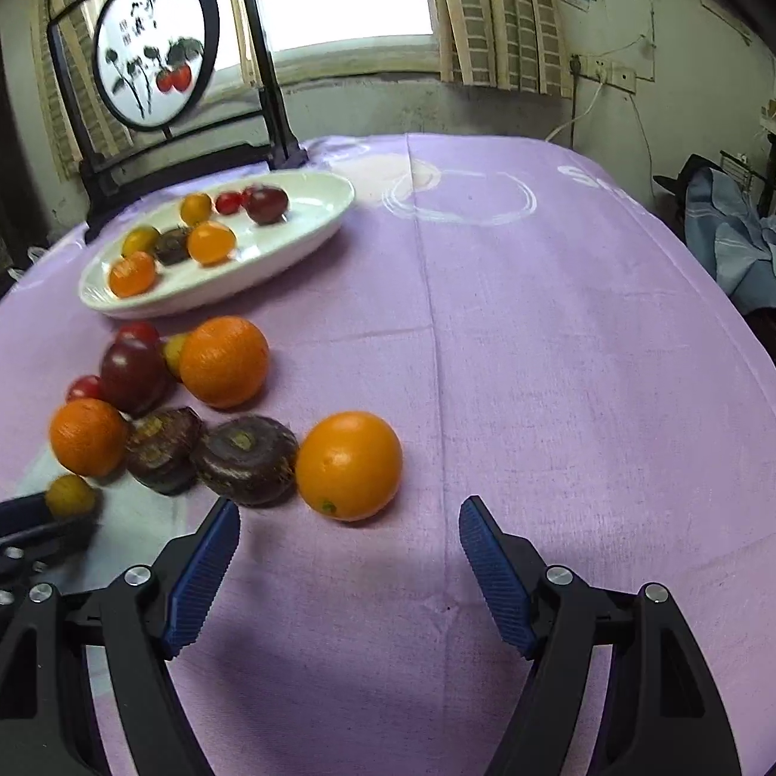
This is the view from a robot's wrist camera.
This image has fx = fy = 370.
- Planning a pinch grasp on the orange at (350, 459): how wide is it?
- 3.6 centimeters
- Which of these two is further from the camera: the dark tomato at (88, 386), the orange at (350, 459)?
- The dark tomato
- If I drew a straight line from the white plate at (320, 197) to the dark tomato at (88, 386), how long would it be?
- 26.2 centimeters
